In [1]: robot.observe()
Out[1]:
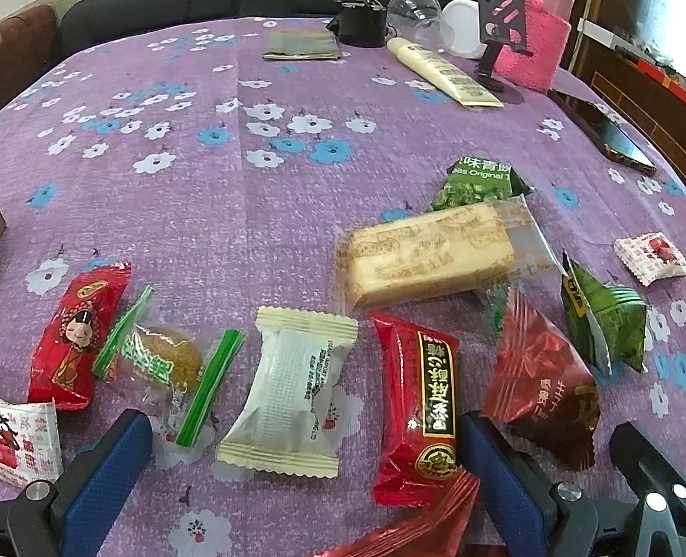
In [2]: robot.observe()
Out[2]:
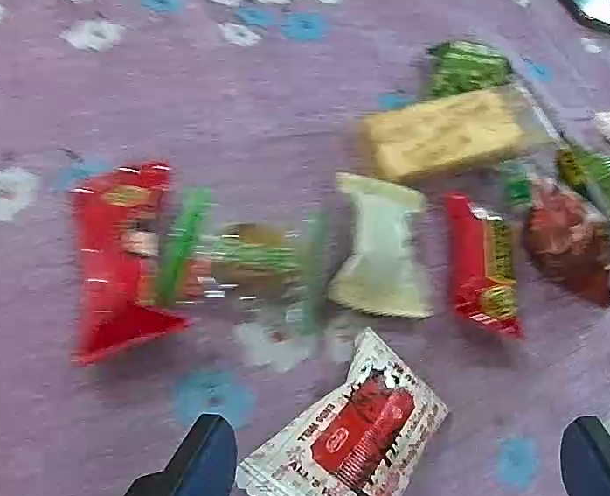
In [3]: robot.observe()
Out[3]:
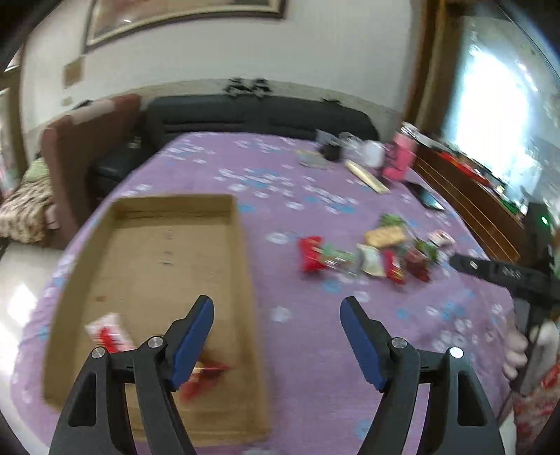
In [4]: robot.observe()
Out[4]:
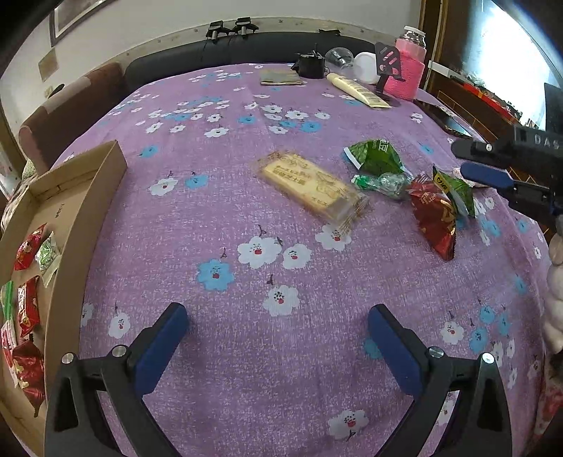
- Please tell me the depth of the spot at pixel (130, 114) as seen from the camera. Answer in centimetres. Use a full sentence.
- Measured from the camera, the spot at pixel (130, 114) is 29.3 cm away.
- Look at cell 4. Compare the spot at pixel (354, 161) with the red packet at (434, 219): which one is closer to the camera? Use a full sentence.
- When the spot at pixel (354, 161) and the red packet at (434, 219) are compared by distance to the camera, the closer is the red packet at (434, 219).
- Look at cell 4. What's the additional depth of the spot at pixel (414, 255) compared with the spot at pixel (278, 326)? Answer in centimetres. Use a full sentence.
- The distance from the camera to the spot at pixel (414, 255) exceeds that to the spot at pixel (278, 326) by 2.3 cm.
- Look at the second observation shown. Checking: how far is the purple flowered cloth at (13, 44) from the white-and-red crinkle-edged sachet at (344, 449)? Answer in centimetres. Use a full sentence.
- In the real scene, the purple flowered cloth at (13, 44) and the white-and-red crinkle-edged sachet at (344, 449) are separated by 21.8 cm, point to point.
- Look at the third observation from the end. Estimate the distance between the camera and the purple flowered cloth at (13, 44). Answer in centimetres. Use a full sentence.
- The picture puts the purple flowered cloth at (13, 44) at a depth of 20.7 cm.
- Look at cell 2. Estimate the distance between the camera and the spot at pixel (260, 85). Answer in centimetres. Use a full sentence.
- The camera depth at the spot at pixel (260, 85) is 23.0 cm.
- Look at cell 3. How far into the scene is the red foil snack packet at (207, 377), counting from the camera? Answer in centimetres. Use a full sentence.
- The distance from the camera to the red foil snack packet at (207, 377) is 12.4 cm.
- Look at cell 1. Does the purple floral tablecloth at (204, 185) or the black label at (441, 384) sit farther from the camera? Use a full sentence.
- For the purple floral tablecloth at (204, 185) versus the black label at (441, 384), the deeper object is the purple floral tablecloth.
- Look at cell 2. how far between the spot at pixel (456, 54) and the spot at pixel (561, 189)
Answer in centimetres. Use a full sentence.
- In the real scene, the spot at pixel (456, 54) and the spot at pixel (561, 189) are separated by 9.2 cm, point to point.
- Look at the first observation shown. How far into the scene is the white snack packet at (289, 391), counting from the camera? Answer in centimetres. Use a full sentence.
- The distance from the camera to the white snack packet at (289, 391) is 9.7 cm.
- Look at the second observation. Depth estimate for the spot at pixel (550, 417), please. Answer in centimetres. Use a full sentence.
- The depth of the spot at pixel (550, 417) is 17.5 cm.
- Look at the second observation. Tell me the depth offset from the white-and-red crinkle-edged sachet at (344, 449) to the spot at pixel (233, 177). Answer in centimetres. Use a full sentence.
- The depth of the spot at pixel (233, 177) minus the depth of the white-and-red crinkle-edged sachet at (344, 449) comes out to 6.8 cm.
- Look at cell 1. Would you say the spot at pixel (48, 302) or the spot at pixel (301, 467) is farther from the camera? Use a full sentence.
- Of the pair the spot at pixel (48, 302) and the spot at pixel (301, 467), the one farther out is the spot at pixel (48, 302).
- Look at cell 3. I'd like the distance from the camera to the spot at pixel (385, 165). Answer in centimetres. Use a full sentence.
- Measured from the camera, the spot at pixel (385, 165) is 52.4 cm away.
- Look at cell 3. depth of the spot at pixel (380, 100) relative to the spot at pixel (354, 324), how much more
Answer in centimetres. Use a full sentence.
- The depth offset of the spot at pixel (380, 100) relative to the spot at pixel (354, 324) is 142.4 cm.
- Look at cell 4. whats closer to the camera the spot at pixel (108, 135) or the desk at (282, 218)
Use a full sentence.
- Between the spot at pixel (108, 135) and the desk at (282, 218), the one that comes first in depth is the desk at (282, 218).
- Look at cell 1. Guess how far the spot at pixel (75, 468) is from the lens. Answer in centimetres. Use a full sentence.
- Looking through the camera, the spot at pixel (75, 468) is about 6.2 cm away.
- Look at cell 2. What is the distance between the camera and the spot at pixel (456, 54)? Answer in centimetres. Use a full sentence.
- Seen from the camera, the spot at pixel (456, 54) lies at a depth of 24.8 cm.
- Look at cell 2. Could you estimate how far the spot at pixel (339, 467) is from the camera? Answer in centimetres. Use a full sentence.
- The spot at pixel (339, 467) is at a depth of 12.8 cm.
